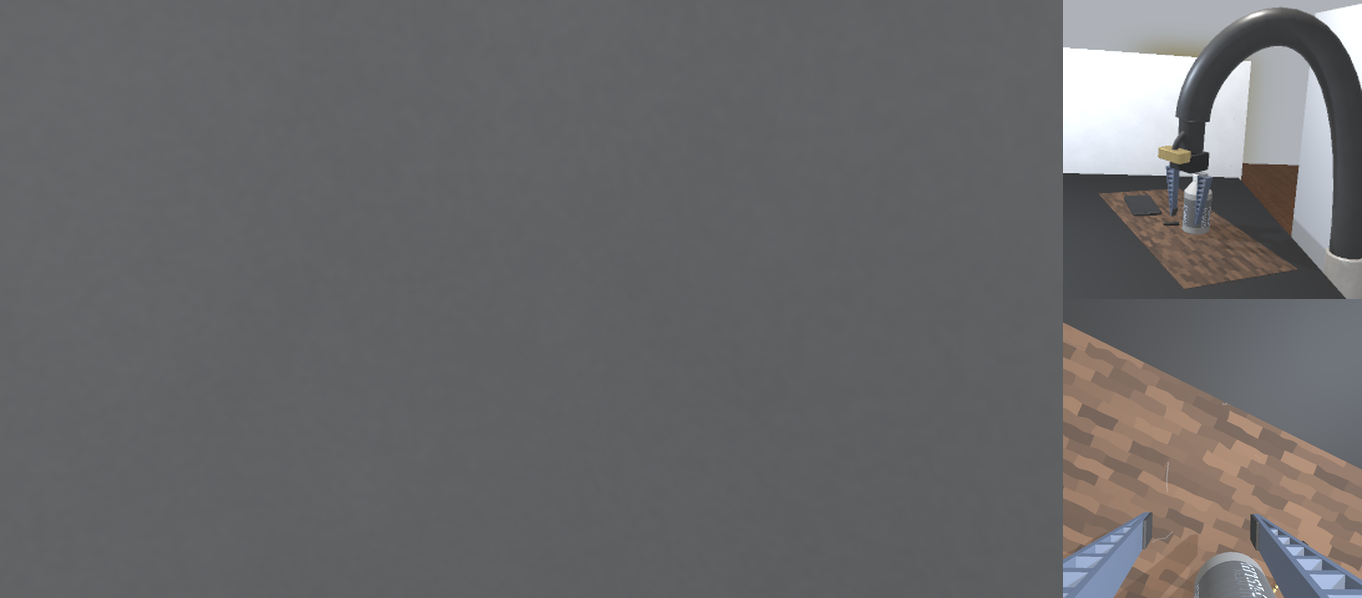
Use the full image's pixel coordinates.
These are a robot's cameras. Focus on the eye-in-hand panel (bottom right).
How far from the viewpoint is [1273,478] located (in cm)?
19.9

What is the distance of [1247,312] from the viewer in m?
0.196

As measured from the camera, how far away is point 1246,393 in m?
0.198

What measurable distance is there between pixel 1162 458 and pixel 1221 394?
7.9 centimetres

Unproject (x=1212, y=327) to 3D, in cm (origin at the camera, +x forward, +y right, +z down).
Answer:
(19.4, 0.0, -10.9)

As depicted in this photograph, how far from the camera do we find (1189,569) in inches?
7.68

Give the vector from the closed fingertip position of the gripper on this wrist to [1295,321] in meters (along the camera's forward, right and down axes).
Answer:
(0.055, 0.084, -0.170)

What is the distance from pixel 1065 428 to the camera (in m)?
0.186

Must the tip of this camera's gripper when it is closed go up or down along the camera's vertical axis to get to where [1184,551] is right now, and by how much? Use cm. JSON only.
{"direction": "down", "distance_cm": 4.2}

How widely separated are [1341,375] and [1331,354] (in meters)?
0.022

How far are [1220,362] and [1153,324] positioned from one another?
0.225 feet

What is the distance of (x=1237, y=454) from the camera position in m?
0.197

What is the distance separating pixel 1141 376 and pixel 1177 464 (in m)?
0.084

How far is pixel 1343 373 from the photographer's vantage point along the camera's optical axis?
0.204 metres

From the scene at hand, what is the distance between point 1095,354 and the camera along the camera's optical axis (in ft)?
0.612

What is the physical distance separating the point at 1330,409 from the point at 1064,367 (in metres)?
0.243

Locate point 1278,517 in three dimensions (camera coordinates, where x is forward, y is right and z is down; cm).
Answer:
(20.0, 6.2, 6.5)

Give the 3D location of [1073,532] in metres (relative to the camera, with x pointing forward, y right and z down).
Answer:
(0.187, -0.123, 0.075)

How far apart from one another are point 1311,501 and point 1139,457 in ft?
0.538

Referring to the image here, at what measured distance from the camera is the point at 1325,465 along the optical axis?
0.665 feet
